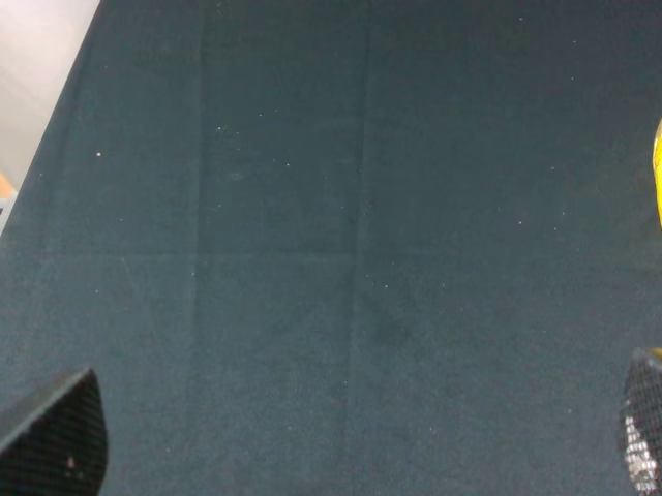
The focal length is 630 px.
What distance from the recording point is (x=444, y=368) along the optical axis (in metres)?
0.365

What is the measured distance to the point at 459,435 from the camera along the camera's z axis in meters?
0.346

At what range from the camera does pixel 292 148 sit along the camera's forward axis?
0.453 metres

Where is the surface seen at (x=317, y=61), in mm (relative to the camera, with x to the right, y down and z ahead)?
(-10, -145, 497)

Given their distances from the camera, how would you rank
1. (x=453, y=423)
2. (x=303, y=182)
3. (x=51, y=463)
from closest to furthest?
1. (x=51, y=463)
2. (x=453, y=423)
3. (x=303, y=182)

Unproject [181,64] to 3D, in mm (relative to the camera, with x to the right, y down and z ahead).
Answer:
(-117, -142, 500)

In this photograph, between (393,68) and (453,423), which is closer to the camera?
(453,423)

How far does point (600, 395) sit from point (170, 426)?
0.790 ft

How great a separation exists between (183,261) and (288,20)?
23.6 cm

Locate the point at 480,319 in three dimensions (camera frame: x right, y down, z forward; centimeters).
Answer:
(9.1, 4.5, 38.0)

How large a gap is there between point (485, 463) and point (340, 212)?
0.179 metres

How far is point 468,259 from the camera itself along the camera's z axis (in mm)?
402

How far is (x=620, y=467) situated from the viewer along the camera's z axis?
336 mm

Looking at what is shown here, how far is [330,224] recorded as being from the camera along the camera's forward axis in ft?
1.372

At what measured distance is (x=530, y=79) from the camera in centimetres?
48.0

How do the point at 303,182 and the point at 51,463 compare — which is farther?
the point at 303,182

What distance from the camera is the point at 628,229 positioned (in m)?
0.409

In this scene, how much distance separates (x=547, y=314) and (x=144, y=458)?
0.246 metres

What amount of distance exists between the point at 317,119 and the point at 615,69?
230mm

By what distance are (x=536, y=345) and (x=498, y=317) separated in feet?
0.087

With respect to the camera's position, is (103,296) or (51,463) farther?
(103,296)

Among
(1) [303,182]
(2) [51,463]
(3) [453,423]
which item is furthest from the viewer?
(1) [303,182]

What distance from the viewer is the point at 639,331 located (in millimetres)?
373
